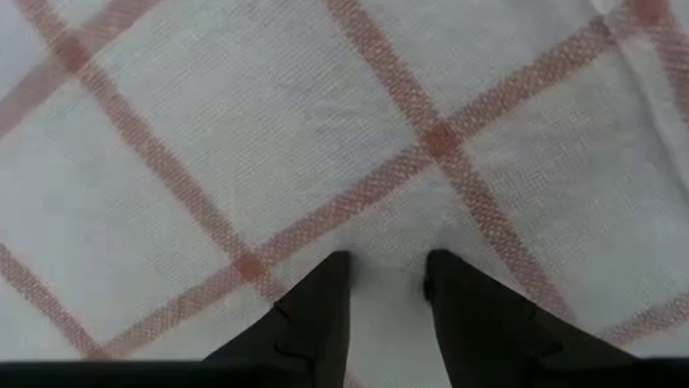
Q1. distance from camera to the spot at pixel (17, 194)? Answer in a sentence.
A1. The spot at pixel (17, 194) appears at a camera distance of 4.2 inches.

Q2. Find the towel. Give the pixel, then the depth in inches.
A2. (390, 242), 4.0 inches

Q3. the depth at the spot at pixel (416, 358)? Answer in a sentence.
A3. In this image, the depth of the spot at pixel (416, 358) is roughly 4.3 inches.

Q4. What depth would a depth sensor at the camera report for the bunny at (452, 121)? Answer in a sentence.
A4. I don't see any bunny in this image.

